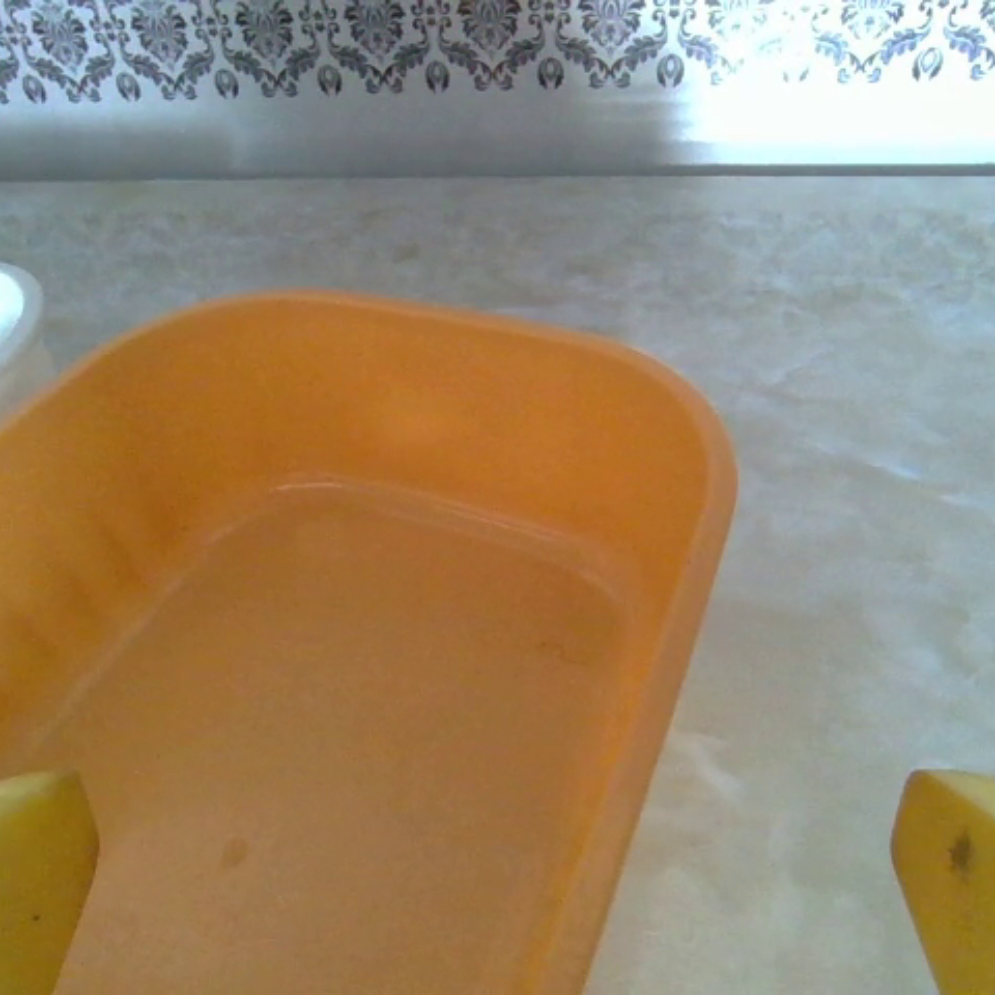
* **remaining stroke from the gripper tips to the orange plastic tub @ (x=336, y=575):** 128 millimeters
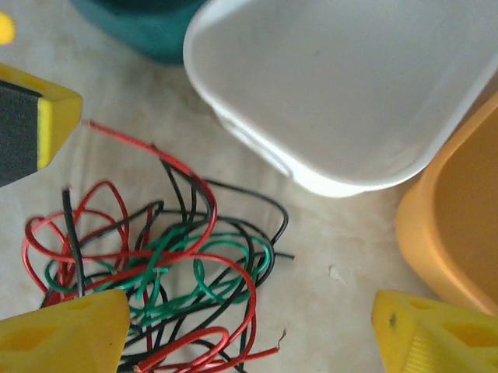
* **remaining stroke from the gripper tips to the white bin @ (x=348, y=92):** 181 millimeters
